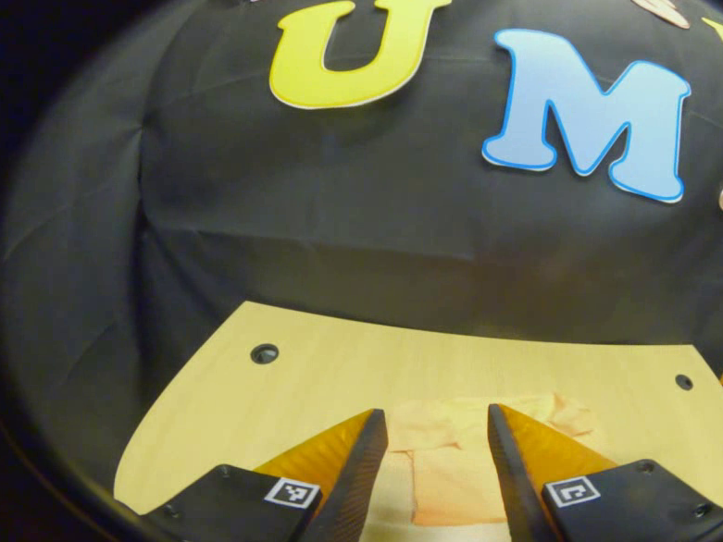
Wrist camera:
camera distance: pixel (x=275, y=280) less than the shirt @ (x=455, y=474)?
Answer:
No
Judge whether pixel (x=533, y=365) lies more than 0.22 meters away from the camera.
Answer:
Yes
Is pixel (x=683, y=223) or pixel (x=597, y=444) the nearer one?
Answer:
Pixel (x=597, y=444)
is the camera less than 0.35 meters away from pixel (x=318, y=364)
Answer:
No
For this image, determine the depth of pixel (x=530, y=356). Answer in m.
Answer:
About 0.492 meters
What's the distance between the shirt @ (x=455, y=474) and pixel (x=318, y=364), in m?
Answer:
About 0.318 meters
Now find how far pixel (x=533, y=365) is from pixel (x=275, y=280). Answer in m.
Answer:
About 0.587 meters
Estimate the camera's range to pixel (x=407, y=190). Answer in m.
Answer:
About 0.486 meters
